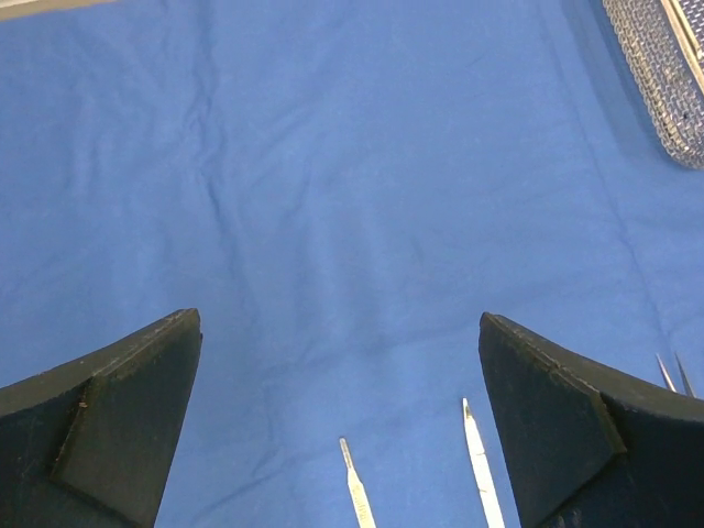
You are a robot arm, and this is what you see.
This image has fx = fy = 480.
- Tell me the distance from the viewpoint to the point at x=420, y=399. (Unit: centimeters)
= 35.4
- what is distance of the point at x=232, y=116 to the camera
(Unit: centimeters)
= 41.1
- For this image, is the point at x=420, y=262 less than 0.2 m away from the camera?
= No
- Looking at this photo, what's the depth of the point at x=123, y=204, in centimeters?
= 39.5
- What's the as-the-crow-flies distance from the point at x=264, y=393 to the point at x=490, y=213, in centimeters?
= 22.7
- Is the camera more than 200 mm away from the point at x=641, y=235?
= Yes
